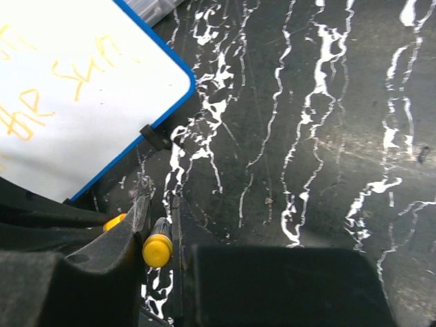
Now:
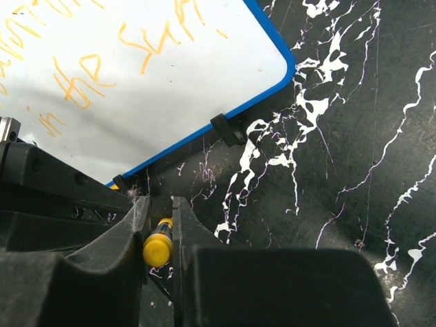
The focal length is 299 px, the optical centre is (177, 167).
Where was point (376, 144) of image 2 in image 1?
[263, 125]
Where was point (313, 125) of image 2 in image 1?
[218, 121]
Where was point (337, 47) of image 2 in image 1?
[223, 63]
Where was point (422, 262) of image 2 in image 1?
[309, 200]
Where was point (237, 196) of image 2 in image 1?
[174, 191]
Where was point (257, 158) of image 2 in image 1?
[183, 156]
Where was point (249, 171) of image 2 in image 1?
[179, 168]
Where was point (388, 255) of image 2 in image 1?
[289, 203]
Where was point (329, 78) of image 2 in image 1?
[222, 85]
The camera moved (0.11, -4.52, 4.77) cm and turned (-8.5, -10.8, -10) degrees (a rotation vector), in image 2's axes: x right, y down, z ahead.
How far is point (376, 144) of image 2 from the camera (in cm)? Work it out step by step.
Same point in image 1: (263, 125)
Lens distortion: small
With the camera's turn undone = (263, 125) rotated by (8.5, 10.8, 10) degrees = (343, 96)
Shift in y = 96 - 144 = -48 px
Pixels from centre = 96 - 167 = -71 px
Depth = (focal length · move down - pixels from centre · move ahead) / shift = (299 · (-4.52) - (-71) · 4.77) / (-48) = (-1351.48 - (-338.67)) / (-48) = -1012.81 / (-48) = 21.1 cm
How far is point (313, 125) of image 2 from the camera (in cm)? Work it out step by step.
Same point in image 1: (218, 121)
Lens distortion: small
With the camera's turn undone = (218, 121) rotated by (8.5, 10.8, 10) degrees = (292, 85)
Shift in y = 85 - 125 = -40 px
Pixels from centre = 85 - 167 = -82 px
Depth = (focal length · move down - pixels from centre · move ahead) / shift = (299 · (-4.52) - (-82) · 4.77) / (-40) = (-1351.48 - (-391.14)) / (-40) = -960.34 / (-40) = 24.0 cm
